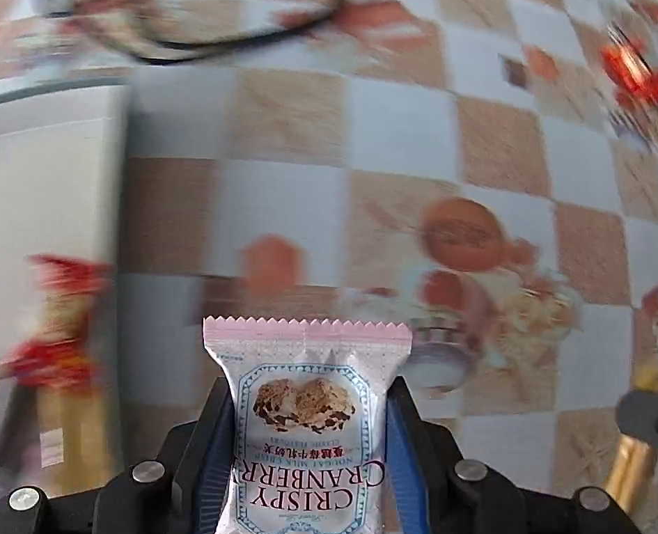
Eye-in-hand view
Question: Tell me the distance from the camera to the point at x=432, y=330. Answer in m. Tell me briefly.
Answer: Estimated at 0.216 m.

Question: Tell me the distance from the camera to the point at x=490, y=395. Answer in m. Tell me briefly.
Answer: Estimated at 0.213 m.

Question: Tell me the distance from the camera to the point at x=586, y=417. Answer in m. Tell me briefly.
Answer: Estimated at 0.218 m.

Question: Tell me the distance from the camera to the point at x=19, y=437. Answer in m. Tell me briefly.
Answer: Estimated at 0.164 m.

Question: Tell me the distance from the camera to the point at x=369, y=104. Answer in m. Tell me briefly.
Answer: Estimated at 0.240 m.

